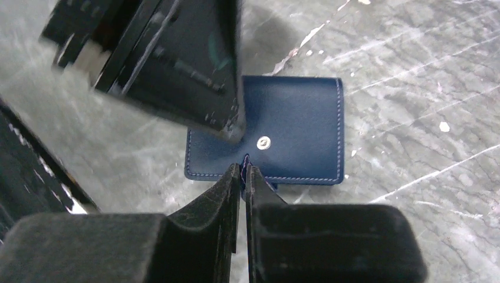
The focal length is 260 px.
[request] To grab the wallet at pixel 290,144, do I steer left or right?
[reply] right
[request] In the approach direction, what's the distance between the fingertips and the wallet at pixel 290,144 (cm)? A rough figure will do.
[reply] 3
